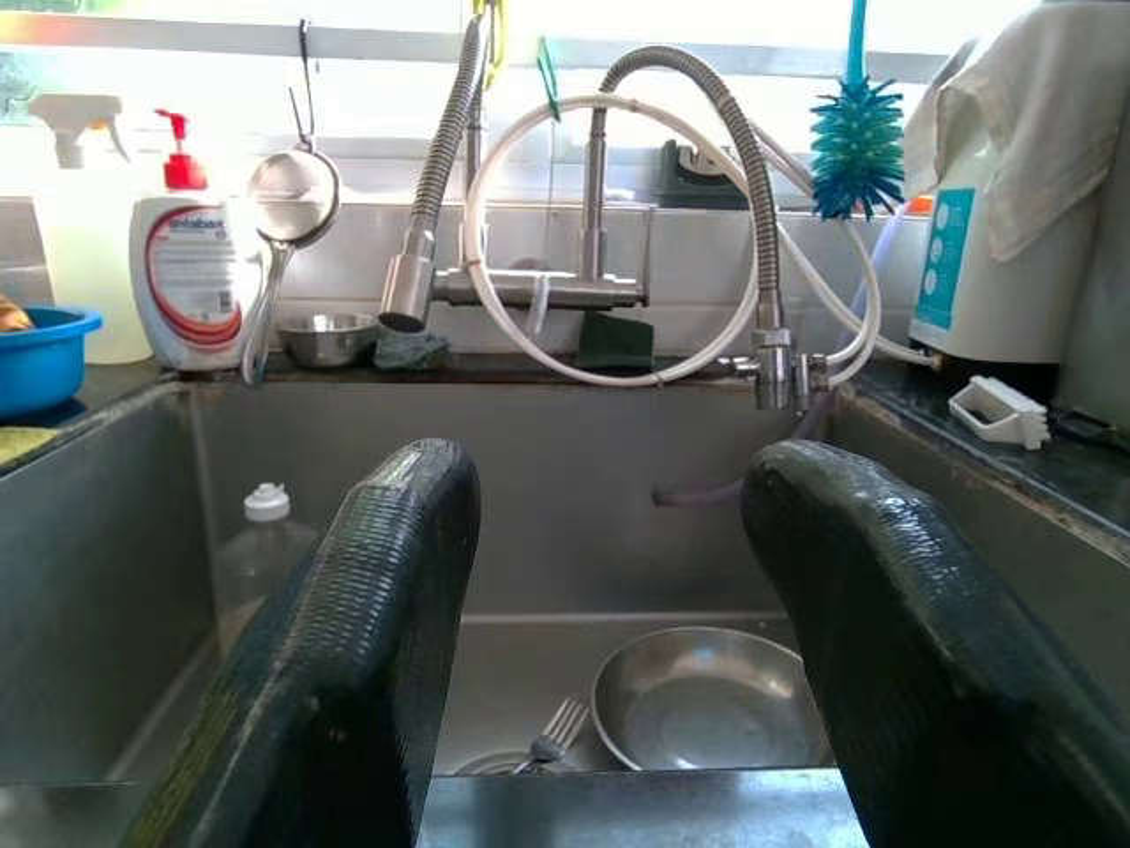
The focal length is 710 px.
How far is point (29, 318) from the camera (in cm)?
49.0
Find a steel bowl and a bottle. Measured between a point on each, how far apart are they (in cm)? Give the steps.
Steel bowl: pixel (315, 340), depth ≈ 54.7 cm
Bottle: pixel (83, 202), depth ≈ 52.3 cm
Offset across the image ≈ 19.1 cm
Depth offset = 54.7 - 52.3 = 2.4 cm
Distance = √(offset across the image² + depth offset²) = √(19.1² + 2.4²) = 19.3 cm
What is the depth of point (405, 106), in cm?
63.8
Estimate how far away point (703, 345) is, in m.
0.620
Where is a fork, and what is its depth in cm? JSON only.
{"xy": [551, 746], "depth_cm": 47.5}
